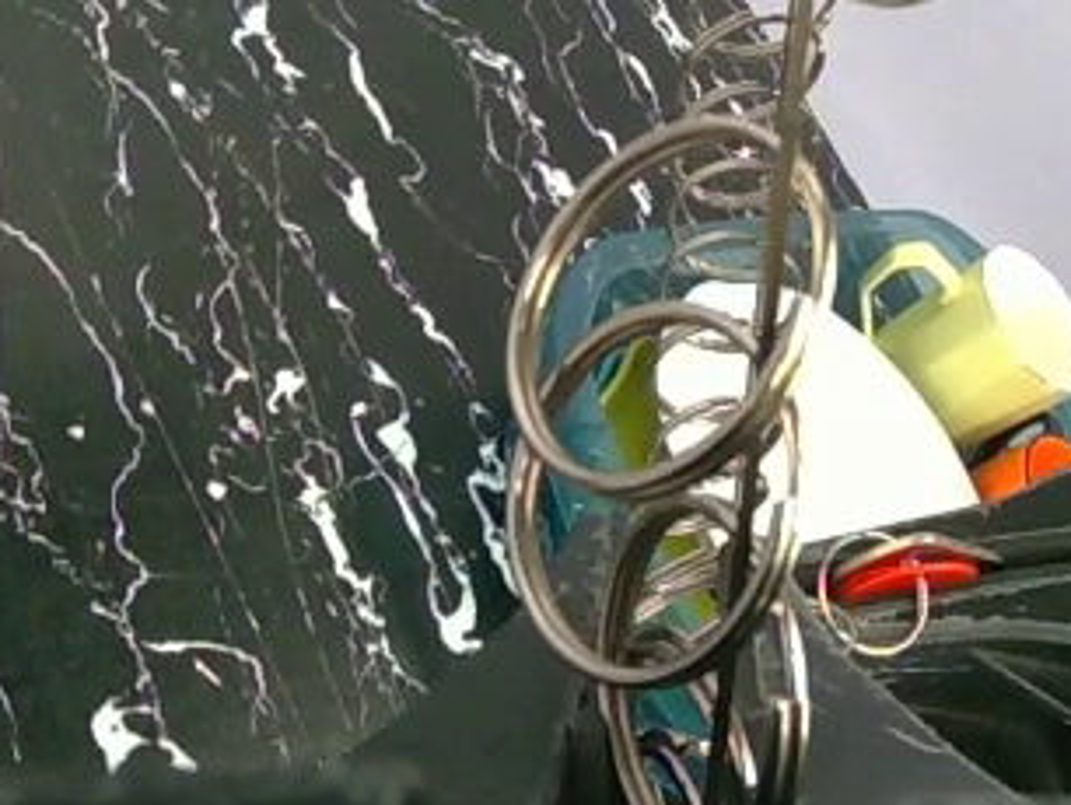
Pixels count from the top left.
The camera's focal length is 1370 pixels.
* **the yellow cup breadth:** 0.093 m
